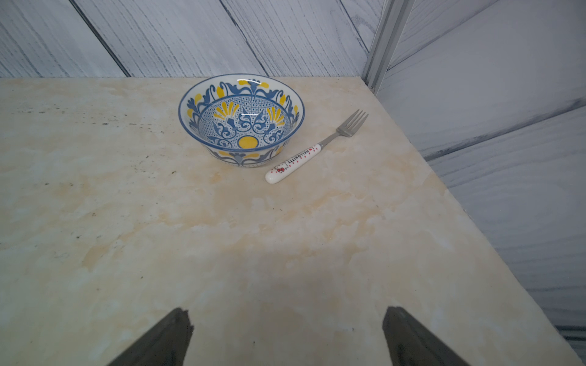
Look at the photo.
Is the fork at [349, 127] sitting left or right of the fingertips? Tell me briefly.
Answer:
Hmm, right.
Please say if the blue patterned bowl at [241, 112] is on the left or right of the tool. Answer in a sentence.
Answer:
I'd say left.
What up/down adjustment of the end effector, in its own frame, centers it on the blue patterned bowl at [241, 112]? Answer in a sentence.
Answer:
Shift 56 millimetres up.
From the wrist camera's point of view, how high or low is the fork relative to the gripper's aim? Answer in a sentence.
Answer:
I'd say 33 millimetres up.
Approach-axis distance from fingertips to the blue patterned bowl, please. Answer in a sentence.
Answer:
The blue patterned bowl is 192 millimetres ahead.
